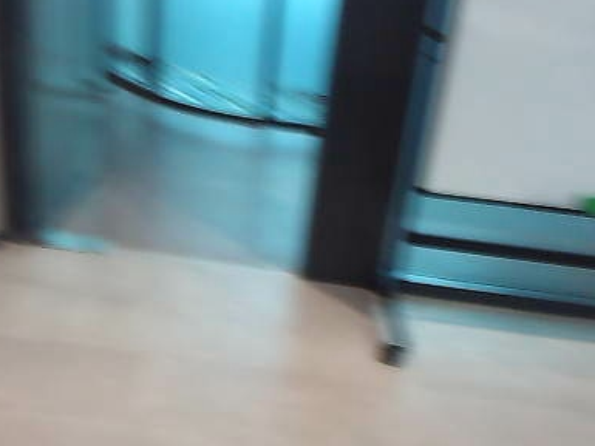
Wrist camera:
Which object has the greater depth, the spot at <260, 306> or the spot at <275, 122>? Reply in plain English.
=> Farther: the spot at <275, 122>
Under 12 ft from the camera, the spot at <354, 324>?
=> Yes
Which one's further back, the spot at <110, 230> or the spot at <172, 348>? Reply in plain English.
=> The spot at <110, 230> is further.
